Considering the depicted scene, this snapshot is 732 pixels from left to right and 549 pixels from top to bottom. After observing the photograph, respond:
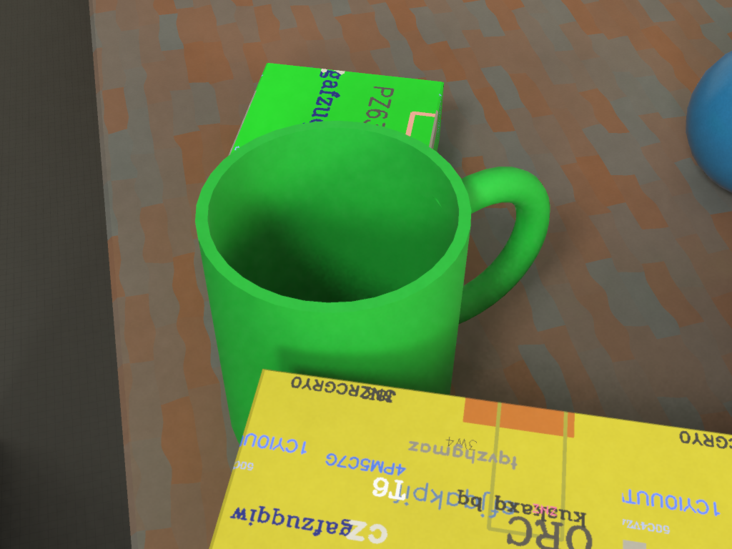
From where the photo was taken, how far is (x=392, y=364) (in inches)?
9.08

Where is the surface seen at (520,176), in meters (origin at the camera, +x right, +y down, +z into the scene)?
(0.042, -0.027, 0.260)

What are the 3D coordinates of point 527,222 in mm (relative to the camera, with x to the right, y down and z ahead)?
(47, -15, 275)

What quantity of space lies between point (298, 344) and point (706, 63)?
273mm

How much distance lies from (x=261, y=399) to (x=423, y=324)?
45 millimetres

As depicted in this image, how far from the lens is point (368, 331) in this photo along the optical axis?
0.714 feet

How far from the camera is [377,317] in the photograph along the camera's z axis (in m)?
0.215

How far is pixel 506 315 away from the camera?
31.6 centimetres

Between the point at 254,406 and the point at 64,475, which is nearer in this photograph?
the point at 254,406

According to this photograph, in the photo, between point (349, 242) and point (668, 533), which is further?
point (349, 242)

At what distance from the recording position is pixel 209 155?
369mm

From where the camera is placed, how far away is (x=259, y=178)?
0.257m

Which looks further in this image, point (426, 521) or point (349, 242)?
point (349, 242)

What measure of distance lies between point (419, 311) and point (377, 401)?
2.7 centimetres

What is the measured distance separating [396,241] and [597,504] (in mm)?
112

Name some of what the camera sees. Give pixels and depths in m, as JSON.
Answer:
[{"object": "mug", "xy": [351, 246], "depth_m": 0.288}]

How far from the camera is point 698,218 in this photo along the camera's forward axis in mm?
347

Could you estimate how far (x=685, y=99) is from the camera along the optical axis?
39.5 centimetres
